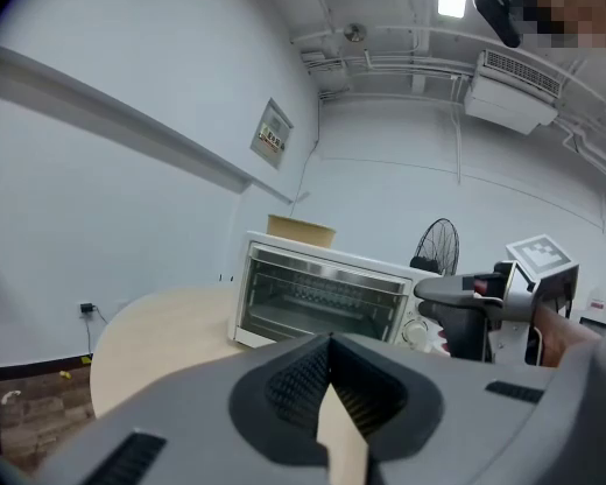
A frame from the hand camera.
From where the picture was taken, the spot at pixel column 472, row 152 is about one thousand three hundred four millimetres away.
From where the picture was taken, the spot at pixel column 169, row 222 is about one thousand forty millimetres away.
From where the picture was taken, the spot at pixel column 244, row 303 is about three hundred sixty-eight millimetres away.
